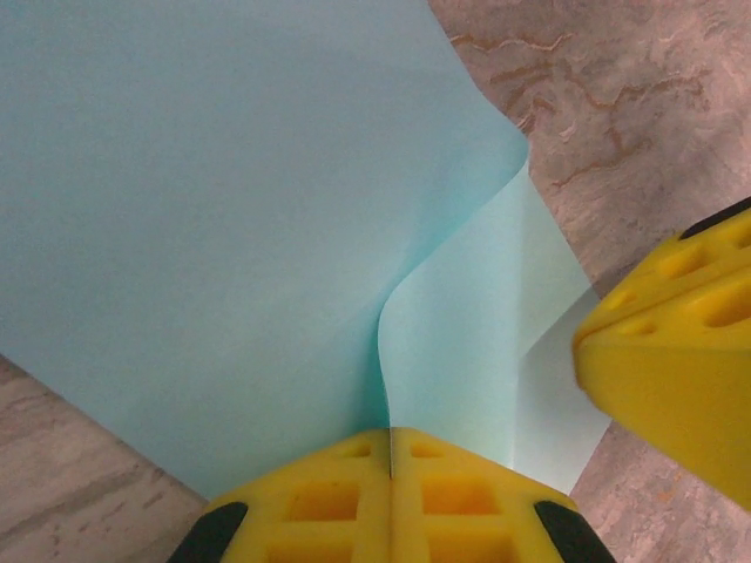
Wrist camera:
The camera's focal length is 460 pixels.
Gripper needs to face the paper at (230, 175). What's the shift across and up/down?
1.1 inches to the left, then 2.1 inches up.
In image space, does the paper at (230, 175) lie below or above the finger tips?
Above.
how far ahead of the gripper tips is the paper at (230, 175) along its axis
Approx. 0.4 inches.
